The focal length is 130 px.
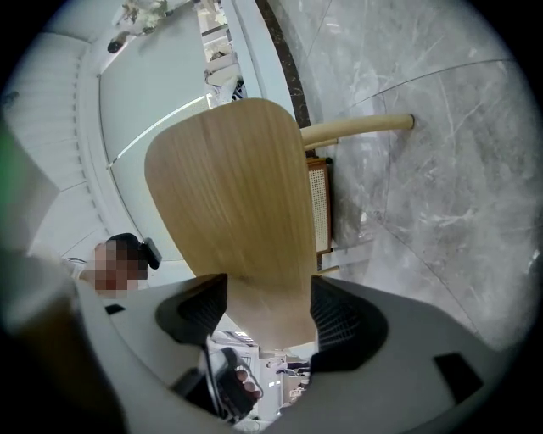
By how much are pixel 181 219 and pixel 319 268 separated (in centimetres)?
162.9

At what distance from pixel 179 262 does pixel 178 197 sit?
2.248 meters

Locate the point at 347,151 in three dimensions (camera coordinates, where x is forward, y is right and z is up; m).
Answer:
(0.485, 0.344, 0.285)

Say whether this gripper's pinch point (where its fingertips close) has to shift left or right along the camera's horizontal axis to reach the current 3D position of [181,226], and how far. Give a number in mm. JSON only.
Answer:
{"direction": "left", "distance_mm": 57}

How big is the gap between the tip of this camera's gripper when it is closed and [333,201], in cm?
84.0

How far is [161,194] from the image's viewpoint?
0.239ft

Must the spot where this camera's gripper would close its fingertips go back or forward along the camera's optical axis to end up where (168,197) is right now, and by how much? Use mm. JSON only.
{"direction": "back", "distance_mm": 33}

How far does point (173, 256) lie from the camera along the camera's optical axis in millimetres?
1699

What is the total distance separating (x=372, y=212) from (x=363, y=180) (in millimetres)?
126

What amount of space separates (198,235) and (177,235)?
1.9 centimetres

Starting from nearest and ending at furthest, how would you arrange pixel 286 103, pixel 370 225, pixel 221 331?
pixel 370 225
pixel 286 103
pixel 221 331

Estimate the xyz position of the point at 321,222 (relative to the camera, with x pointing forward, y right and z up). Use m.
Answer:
(0.813, 0.344, -0.046)

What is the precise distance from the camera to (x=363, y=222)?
488 mm

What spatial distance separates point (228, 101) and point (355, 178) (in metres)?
1.012

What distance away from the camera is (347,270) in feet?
2.418

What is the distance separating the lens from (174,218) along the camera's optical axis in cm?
8.0

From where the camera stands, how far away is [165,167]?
6.6 cm

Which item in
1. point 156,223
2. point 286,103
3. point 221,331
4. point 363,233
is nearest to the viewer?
point 363,233

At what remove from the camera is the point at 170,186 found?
0.232 ft

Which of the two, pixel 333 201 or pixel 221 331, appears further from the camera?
pixel 221 331

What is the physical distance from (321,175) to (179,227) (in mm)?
745

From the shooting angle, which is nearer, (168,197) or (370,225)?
(168,197)

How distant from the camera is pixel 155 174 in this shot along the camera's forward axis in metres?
0.067

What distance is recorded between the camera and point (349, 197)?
0.580 metres

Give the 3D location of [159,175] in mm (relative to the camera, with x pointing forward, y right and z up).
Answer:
(68, -73, 26)

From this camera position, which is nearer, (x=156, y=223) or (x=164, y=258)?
(x=156, y=223)

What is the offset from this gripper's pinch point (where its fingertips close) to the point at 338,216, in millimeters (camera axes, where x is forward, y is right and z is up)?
(651, 445, 46)
